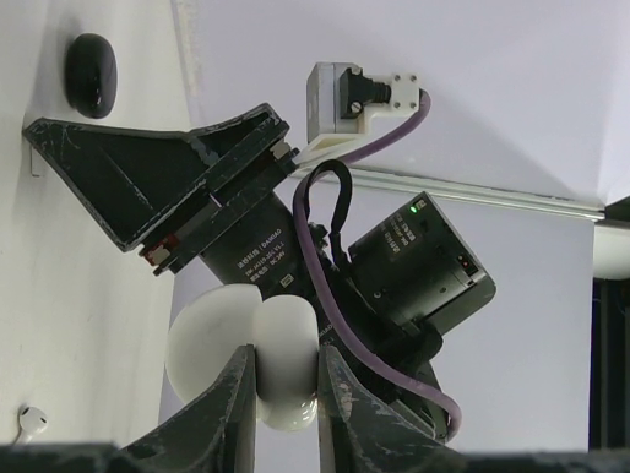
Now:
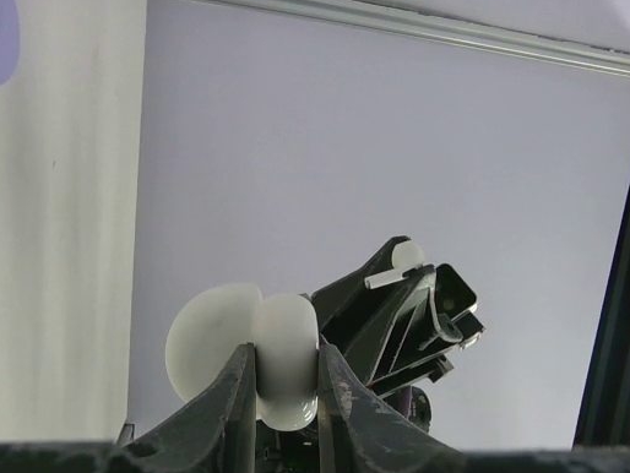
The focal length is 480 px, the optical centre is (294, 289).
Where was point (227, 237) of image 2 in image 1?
hidden
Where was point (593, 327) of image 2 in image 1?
[584, 433]
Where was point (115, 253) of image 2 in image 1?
[153, 354]
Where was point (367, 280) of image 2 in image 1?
moved
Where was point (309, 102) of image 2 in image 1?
hidden
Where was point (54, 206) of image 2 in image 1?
[125, 303]
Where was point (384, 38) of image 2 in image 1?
[369, 193]
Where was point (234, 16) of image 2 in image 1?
hidden
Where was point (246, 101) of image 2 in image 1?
hidden
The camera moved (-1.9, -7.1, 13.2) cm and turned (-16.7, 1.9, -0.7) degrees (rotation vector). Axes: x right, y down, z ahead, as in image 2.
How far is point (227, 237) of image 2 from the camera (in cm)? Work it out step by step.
Match in image 1: hidden, so can't triangulate
Estimated depth ~ 81.7 cm
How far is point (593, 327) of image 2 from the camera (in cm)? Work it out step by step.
Match in image 1: (584, 433)
Lens distortion: small
Corrected for the turn = (584, 433) rotated by (16.7, -1.9, 0.7) degrees = (550, 291)
Parallax in x = 550 - 593 = -43 px
Pixels from centre = 550 - 294 = 256 px
Depth = (focal length * move right - pixels from centre * move ahead) / parallax = (480 * (-1.9) - 256 * 13.2) / (-43) = (-912 - 3379.2) / (-43) = -4291.2 / (-43) = 99.8 cm
